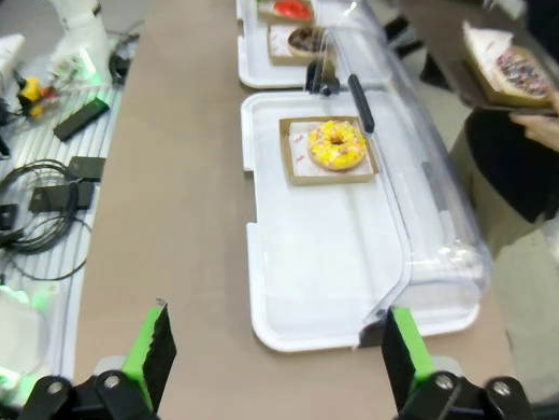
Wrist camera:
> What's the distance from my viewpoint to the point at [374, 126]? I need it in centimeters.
41.9 cm
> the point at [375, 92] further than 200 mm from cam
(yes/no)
yes
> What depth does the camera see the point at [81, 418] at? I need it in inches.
3.4 in
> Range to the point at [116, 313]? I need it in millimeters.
480 mm
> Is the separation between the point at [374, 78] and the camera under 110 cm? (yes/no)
yes
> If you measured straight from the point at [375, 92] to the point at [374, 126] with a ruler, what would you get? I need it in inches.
2.7 in
